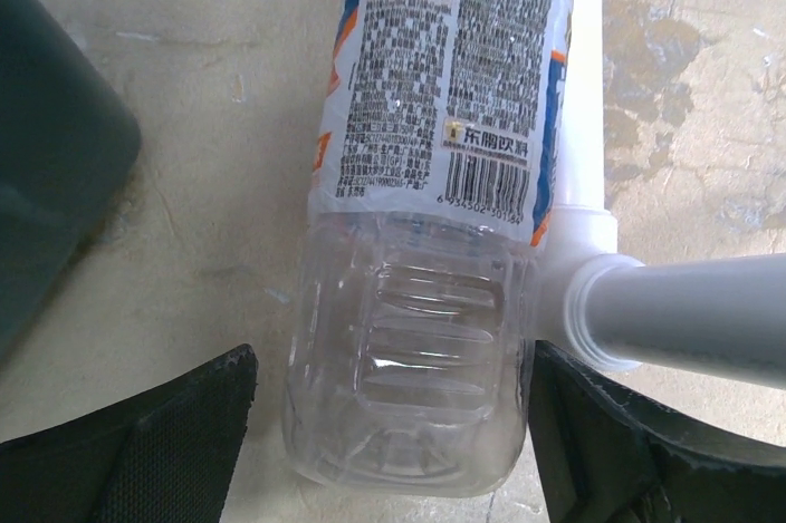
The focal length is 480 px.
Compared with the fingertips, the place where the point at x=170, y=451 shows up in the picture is lower.
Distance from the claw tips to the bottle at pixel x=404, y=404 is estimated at 4 cm.
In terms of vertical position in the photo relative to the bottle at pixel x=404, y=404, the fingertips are further up.
